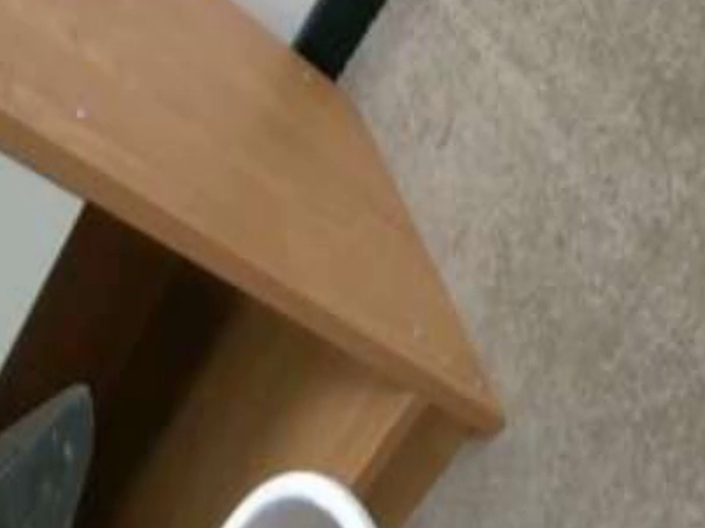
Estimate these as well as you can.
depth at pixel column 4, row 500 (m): 0.098
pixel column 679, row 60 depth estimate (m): 0.534
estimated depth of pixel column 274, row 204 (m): 0.493
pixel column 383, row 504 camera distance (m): 0.573
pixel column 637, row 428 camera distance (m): 0.478
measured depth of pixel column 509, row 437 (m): 0.543
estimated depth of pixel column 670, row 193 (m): 0.508
